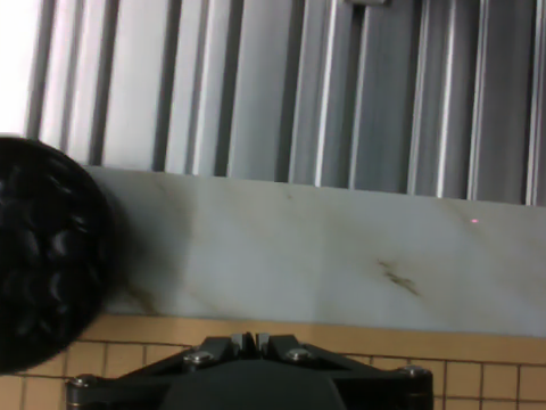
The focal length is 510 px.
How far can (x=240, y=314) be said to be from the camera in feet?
1.066

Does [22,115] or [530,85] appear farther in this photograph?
[530,85]

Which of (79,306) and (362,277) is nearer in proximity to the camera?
(79,306)

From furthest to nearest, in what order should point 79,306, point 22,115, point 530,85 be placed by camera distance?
point 530,85
point 22,115
point 79,306

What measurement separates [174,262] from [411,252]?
0.498 ft

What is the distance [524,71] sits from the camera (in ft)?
1.142

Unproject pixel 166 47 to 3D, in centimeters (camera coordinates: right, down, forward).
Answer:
(-7.0, -10.3, 33.4)

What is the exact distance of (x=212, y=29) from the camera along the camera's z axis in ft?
1.103

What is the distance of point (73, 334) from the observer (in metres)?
0.278

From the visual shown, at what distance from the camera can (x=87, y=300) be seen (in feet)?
0.918

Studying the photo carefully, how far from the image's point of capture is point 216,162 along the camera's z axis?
33.2cm

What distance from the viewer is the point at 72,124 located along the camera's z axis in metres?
0.327

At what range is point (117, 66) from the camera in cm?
33.1

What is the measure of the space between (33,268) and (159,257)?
0.240 ft

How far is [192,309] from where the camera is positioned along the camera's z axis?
1.060 ft

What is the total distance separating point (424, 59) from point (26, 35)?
26.1cm

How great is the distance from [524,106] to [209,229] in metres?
0.223

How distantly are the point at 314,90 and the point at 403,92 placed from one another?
0.059 meters

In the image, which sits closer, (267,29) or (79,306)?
(79,306)

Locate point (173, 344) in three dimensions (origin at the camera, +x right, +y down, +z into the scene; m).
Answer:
(-0.062, 0.087, 0.322)

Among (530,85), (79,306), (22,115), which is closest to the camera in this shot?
(79,306)

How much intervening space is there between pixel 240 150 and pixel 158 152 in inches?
2.08

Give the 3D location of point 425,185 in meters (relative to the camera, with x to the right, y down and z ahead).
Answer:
(0.100, -0.013, 0.340)
